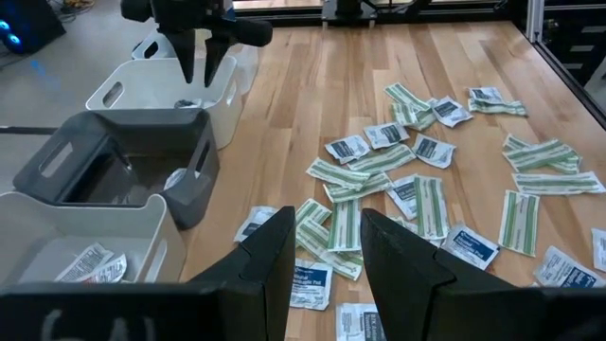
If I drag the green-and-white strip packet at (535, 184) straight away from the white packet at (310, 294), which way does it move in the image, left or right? right
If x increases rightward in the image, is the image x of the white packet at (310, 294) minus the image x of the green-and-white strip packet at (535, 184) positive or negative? negative
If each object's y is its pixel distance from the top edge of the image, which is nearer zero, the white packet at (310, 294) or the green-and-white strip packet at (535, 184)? the green-and-white strip packet
